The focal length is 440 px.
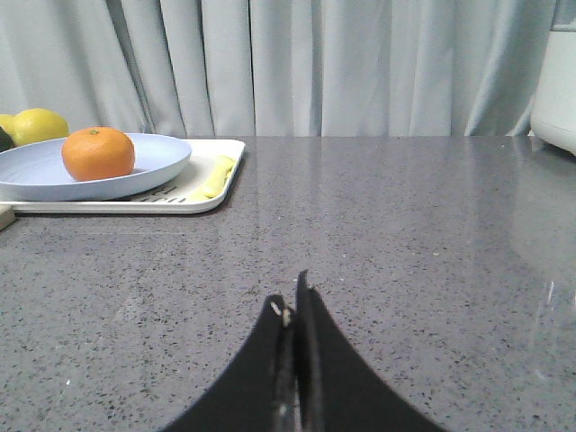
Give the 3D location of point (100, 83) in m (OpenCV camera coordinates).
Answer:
(-0.309, -0.204, 0.746)

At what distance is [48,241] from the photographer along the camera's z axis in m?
0.387

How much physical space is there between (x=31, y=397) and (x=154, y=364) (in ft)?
0.196

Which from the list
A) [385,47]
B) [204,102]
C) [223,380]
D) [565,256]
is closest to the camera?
[223,380]

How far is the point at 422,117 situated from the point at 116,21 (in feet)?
1.673

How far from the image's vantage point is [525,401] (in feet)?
0.709

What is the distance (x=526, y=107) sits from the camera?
2.314ft

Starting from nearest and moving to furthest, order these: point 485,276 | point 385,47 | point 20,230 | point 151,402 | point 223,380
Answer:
point 223,380 < point 151,402 < point 485,276 < point 20,230 < point 385,47

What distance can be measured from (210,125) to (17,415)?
61.4cm

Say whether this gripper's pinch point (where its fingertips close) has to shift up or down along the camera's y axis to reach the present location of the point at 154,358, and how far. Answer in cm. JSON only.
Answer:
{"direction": "down", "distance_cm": 5.3}

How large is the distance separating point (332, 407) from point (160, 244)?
330 mm

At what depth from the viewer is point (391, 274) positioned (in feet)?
1.067

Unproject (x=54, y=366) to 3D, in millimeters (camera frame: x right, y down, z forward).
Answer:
(-125, 87, 242)

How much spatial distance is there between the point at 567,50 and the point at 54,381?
0.646 meters

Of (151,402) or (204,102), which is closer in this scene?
(151,402)

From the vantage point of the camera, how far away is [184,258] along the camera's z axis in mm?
352

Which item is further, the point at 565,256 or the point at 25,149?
the point at 25,149

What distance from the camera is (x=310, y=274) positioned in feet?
1.075

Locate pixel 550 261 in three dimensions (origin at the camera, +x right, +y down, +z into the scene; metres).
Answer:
(0.203, 0.043, 0.343)

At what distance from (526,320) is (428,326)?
0.061m

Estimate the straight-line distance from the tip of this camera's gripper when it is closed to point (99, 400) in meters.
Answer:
0.154

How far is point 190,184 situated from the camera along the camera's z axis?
505 mm

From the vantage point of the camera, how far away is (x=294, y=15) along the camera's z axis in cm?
67.8

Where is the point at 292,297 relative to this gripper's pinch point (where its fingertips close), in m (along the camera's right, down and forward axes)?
(0.002, 0.030, 0.183)

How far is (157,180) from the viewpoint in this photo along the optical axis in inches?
18.45

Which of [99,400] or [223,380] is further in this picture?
[99,400]

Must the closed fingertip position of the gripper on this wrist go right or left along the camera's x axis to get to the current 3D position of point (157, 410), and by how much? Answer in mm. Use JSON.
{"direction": "left", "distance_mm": 64}
